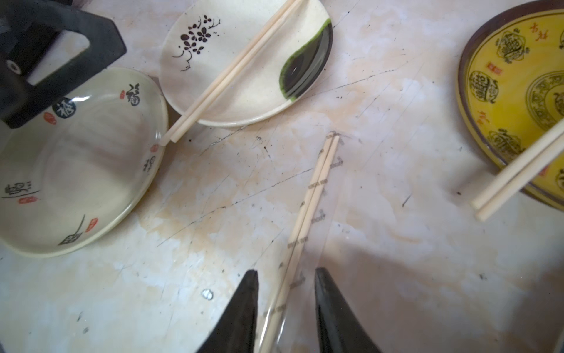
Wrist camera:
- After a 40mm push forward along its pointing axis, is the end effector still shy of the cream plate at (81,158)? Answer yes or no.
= yes
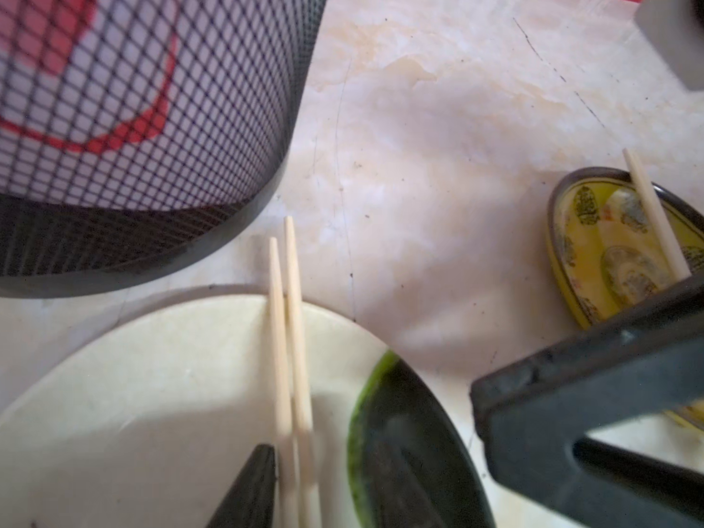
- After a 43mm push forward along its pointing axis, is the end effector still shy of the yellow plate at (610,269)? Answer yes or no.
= yes
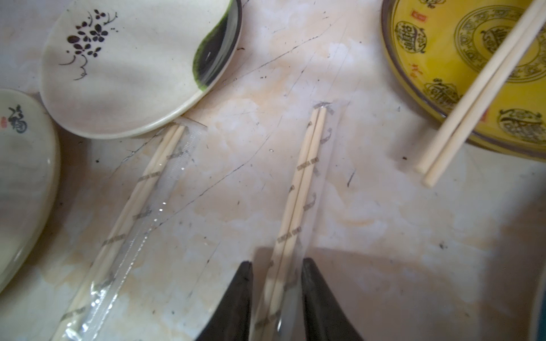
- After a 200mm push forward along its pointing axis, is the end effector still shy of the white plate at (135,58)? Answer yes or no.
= no
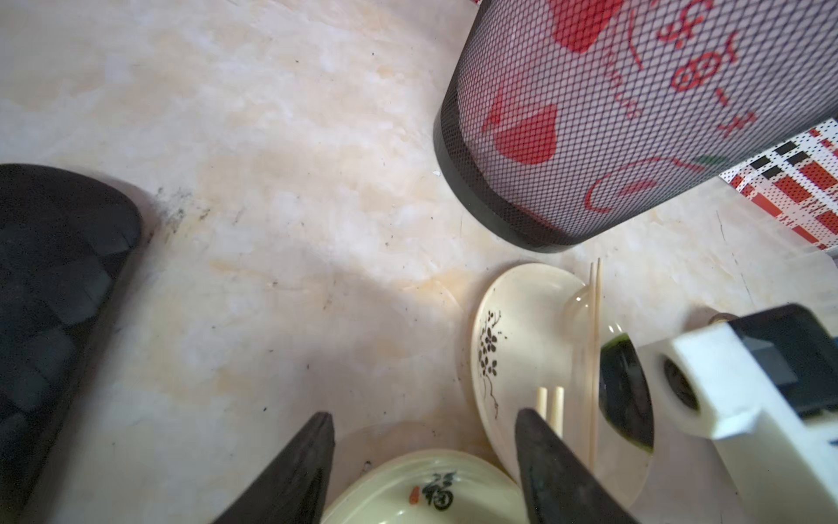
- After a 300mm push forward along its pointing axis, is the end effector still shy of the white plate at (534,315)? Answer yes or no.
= no
